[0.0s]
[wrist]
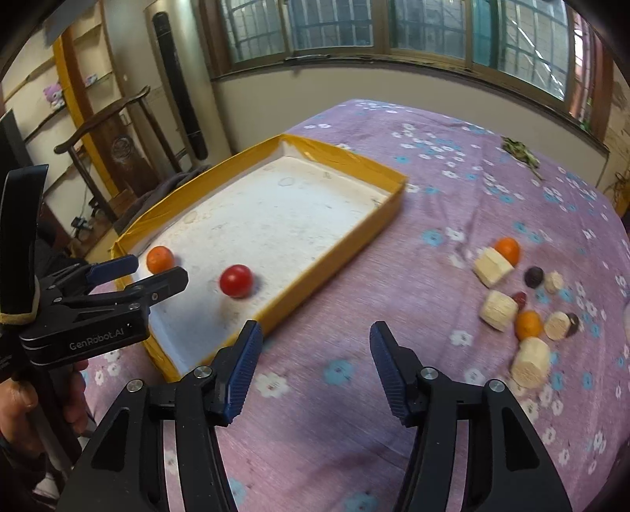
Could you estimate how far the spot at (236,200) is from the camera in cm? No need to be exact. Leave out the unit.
32
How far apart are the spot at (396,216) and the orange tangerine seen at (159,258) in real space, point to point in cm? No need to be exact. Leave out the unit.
27
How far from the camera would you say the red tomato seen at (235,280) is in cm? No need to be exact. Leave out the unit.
21
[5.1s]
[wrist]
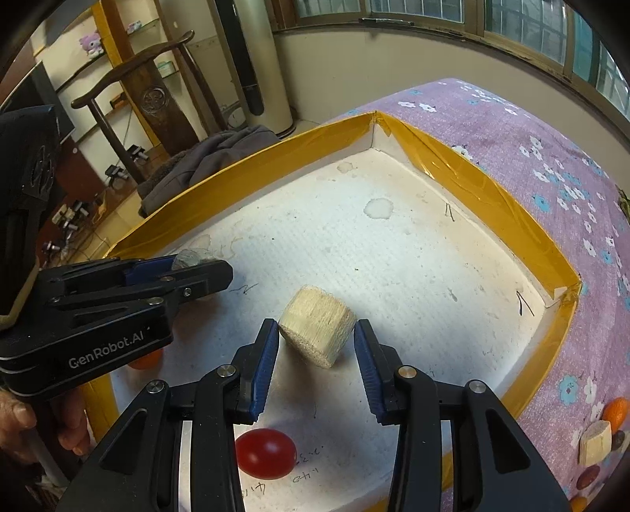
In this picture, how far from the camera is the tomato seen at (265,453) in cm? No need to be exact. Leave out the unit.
8
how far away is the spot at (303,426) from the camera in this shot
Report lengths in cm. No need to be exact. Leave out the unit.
11
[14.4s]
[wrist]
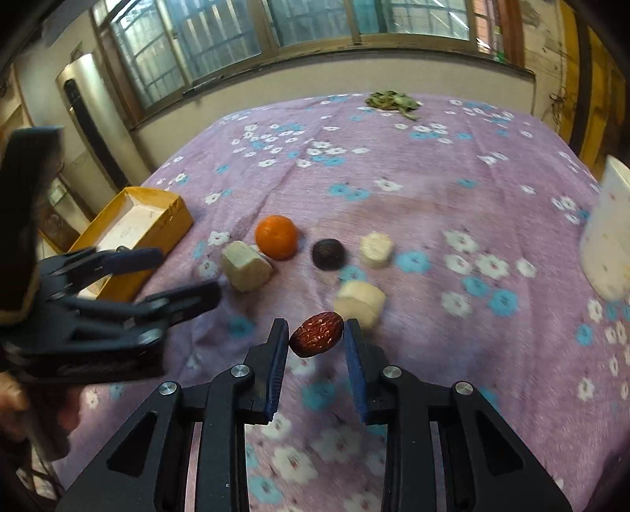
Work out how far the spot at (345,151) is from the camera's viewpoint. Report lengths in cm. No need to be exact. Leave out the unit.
29
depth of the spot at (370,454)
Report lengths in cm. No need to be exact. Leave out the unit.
10
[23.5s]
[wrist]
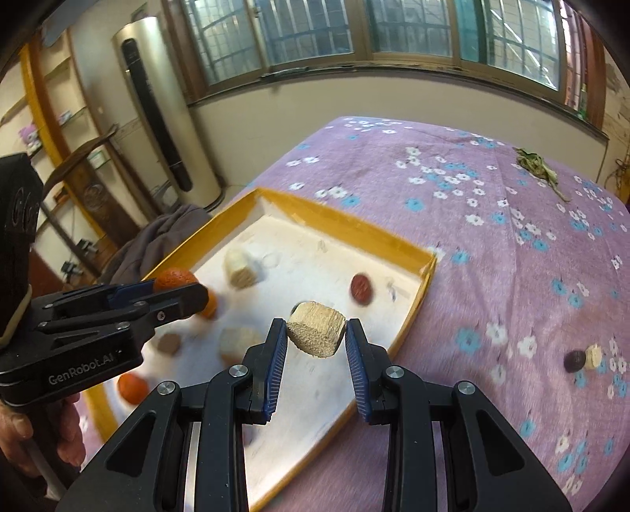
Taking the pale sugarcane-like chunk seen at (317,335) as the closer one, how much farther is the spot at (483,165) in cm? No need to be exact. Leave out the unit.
23
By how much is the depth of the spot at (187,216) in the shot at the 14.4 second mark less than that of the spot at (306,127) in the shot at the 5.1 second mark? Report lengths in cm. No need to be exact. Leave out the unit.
147
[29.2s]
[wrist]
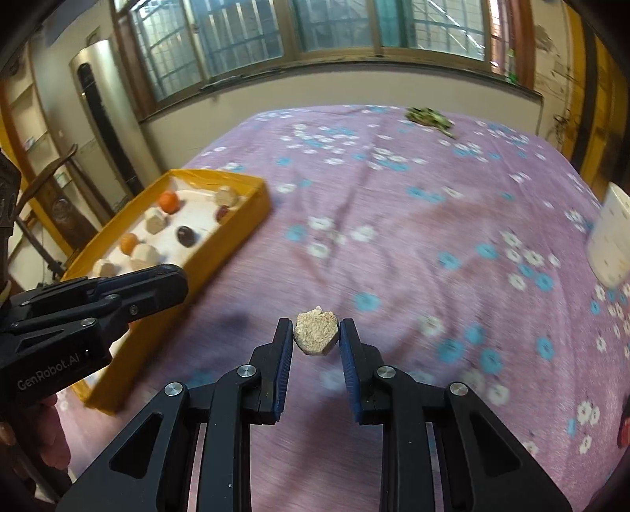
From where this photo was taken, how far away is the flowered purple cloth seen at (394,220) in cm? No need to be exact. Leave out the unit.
24
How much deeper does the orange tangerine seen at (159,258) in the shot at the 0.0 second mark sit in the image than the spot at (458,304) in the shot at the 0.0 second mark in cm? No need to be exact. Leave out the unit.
4
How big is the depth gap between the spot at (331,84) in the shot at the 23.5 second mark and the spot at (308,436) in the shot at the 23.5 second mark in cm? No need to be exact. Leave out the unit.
86
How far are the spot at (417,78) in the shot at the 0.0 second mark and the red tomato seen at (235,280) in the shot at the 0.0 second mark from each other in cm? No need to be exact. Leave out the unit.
129
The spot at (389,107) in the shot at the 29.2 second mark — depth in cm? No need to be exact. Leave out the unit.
50
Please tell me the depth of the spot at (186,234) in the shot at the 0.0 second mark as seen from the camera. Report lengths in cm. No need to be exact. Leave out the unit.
28
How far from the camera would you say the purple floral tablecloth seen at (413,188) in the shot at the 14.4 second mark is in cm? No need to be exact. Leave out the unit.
22
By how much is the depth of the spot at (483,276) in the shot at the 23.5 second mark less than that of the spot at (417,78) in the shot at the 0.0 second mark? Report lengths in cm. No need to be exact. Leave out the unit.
67
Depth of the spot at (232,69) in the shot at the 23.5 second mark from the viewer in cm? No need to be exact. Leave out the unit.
132
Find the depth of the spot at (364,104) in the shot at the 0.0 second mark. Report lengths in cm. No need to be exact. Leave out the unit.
56
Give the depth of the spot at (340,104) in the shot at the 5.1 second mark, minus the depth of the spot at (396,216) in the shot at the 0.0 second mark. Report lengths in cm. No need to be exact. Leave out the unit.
112
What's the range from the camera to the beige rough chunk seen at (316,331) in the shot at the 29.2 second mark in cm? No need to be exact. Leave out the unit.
11
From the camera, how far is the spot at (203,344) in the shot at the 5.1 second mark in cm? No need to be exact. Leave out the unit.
14
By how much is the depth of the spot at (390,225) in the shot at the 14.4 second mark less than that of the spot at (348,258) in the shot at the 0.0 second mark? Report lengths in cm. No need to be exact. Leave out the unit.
3
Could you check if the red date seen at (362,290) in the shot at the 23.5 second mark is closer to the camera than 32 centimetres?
Yes.
